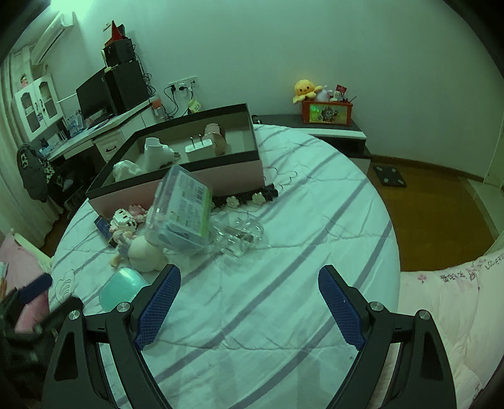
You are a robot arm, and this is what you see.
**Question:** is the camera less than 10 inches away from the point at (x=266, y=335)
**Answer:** yes

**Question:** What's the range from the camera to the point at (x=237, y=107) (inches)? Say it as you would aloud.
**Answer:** fifteen inches

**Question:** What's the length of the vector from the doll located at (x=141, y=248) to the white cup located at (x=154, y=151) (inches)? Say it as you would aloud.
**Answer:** eight inches

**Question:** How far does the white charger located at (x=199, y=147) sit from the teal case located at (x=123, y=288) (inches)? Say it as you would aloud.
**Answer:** eight inches

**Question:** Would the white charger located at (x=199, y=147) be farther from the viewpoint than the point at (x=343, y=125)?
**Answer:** no

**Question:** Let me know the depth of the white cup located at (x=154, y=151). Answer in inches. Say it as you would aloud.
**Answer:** eleven inches

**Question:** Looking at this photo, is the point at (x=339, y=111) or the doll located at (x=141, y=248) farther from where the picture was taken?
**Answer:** the point at (x=339, y=111)

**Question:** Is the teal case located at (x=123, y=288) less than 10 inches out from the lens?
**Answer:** yes

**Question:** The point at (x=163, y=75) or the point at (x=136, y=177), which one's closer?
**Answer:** the point at (x=136, y=177)

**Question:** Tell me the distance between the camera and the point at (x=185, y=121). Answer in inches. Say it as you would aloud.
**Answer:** fifteen inches

